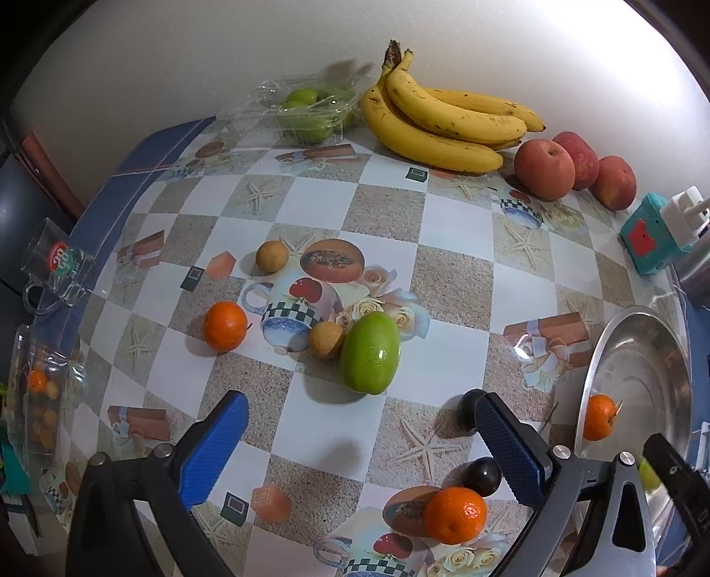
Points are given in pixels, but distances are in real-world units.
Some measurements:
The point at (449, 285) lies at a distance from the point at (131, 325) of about 0.304 metres.
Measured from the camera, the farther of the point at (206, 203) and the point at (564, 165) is the point at (206, 203).
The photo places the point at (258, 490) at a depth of 0.153 metres.
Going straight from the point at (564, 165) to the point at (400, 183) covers 0.183 metres.
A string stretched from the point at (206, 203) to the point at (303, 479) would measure 0.284 metres.
